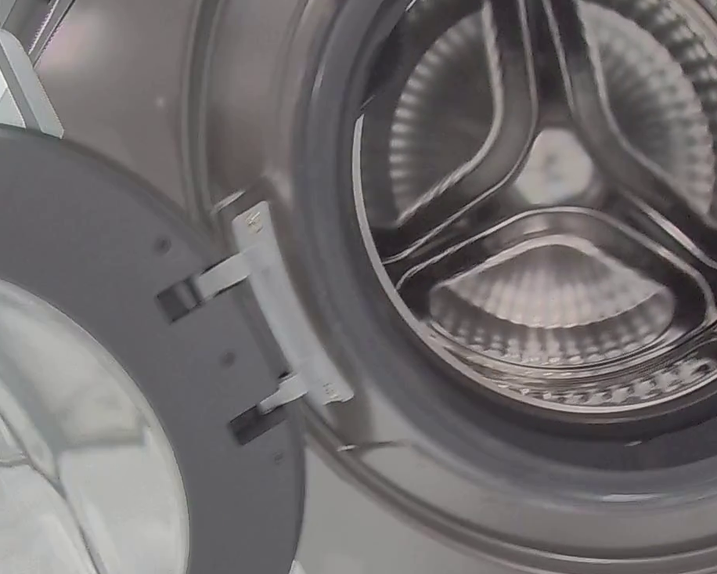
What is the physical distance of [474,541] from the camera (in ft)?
0.797

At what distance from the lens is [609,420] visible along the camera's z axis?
0.236 metres

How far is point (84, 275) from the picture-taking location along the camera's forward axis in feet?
0.539

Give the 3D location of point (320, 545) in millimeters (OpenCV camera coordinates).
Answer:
(-24, 213, 295)

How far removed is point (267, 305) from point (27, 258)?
121 millimetres

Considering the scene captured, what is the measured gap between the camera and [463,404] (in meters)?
0.241

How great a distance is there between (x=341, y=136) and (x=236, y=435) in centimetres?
15.8

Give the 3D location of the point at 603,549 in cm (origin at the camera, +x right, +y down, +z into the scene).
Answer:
(16.3, 14.8, 20.8)

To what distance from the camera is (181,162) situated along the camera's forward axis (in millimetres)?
228

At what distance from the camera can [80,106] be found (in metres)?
0.238

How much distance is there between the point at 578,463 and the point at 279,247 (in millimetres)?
203

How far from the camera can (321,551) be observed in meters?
0.298

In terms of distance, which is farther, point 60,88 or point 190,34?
point 60,88

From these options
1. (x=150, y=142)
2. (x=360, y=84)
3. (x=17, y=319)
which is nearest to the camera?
(x=17, y=319)

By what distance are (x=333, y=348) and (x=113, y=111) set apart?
0.670 feet

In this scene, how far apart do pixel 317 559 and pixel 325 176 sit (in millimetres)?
307

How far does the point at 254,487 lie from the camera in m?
0.192

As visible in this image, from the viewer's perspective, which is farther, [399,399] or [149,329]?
[399,399]

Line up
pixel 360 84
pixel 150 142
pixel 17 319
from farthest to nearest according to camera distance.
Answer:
pixel 150 142 → pixel 360 84 → pixel 17 319

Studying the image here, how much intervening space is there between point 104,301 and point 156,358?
0.037 m

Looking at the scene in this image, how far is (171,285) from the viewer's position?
18.6 centimetres

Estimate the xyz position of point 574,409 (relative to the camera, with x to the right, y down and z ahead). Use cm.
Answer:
(14.5, 7.2, 25.4)

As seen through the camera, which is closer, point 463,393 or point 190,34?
point 190,34
